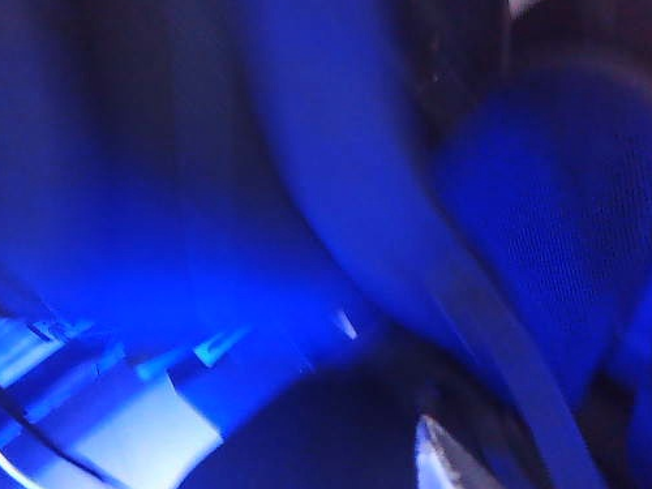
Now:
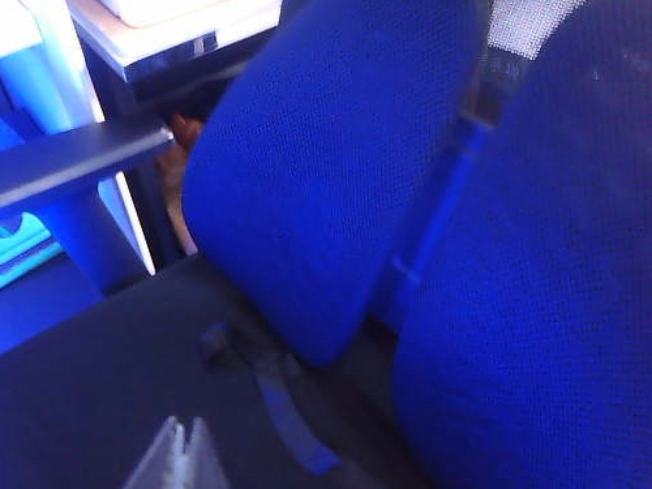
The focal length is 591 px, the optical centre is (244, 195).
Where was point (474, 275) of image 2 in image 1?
out of view
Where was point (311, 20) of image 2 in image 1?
[483, 124]
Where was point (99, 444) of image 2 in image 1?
out of view
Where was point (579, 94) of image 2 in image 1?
out of view
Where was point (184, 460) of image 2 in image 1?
on the gripper
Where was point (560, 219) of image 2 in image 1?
out of view
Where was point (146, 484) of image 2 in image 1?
on the gripper
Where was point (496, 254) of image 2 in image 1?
out of view
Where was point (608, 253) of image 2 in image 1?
out of view
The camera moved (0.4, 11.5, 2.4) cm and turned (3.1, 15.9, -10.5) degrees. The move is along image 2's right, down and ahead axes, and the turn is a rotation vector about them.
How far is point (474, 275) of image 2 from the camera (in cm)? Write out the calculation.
In image 1: out of view, so can't triangulate
Estimated depth ≈ 35.4 cm
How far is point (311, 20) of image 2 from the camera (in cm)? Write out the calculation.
In image 1: (483, 124)
Lens distortion: small
Corrected for the turn = (483, 124) rotated by (-3.1, -15.9, 10.5) degrees = (313, 187)
Shift in y = 187 − 20 = 167 px
Pixels from centre = 187 − 195 = -8 px
Depth = (focal length × move down − pixels from centre × move ahead) ÷ shift = (591 × 11.5 − (-8) × 2.4) ÷ 167 = (6796.5 − (-19.2)) ÷ 167 = 6815.7 ÷ 167 = 40.8 cm
